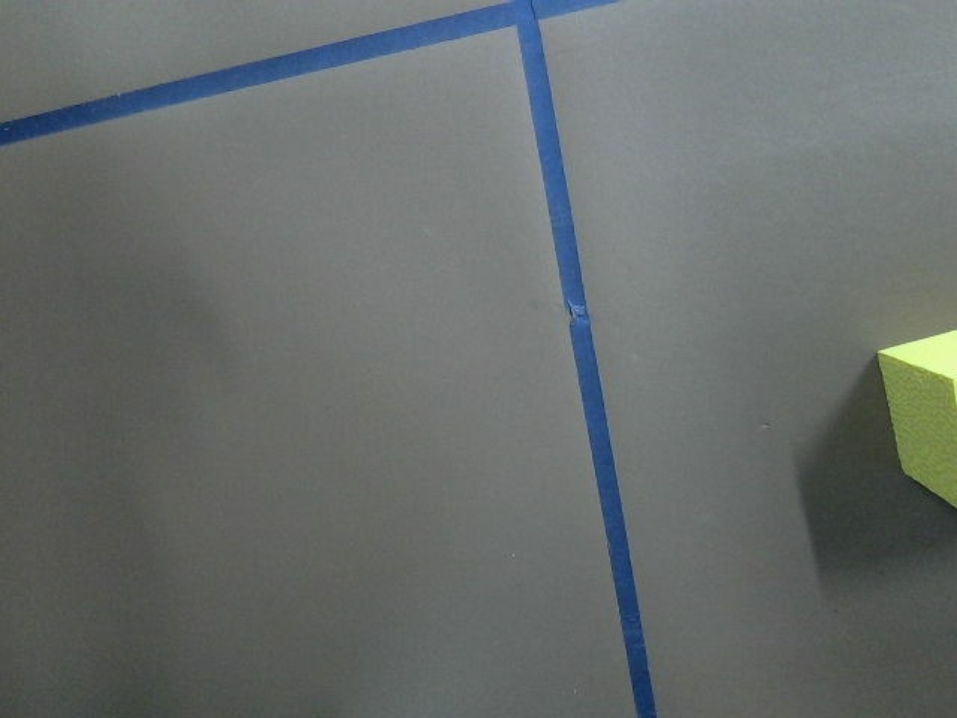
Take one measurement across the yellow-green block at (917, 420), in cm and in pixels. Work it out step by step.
True span ≈ 6.2 cm
Edge pixels: (917, 341), (917, 480)
Span in pixels = 480 − 341 = 139 px
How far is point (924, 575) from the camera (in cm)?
33.2
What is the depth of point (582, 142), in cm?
30.8
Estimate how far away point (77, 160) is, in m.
0.32
